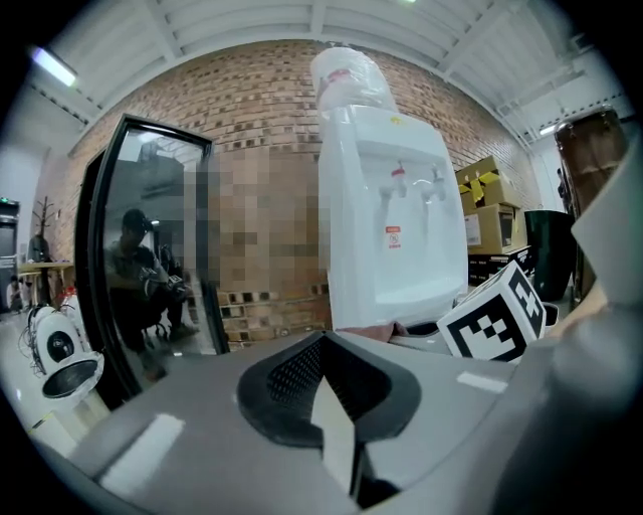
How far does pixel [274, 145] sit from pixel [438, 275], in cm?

About 80.9cm apart.

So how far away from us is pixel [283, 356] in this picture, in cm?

Looks like 7.0cm.

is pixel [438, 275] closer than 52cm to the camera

Yes.

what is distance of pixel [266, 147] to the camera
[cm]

60.1cm from the camera.

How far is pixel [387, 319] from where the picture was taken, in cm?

Its depth is about 24.0cm.

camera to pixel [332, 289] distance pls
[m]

Roughly 0.457m.

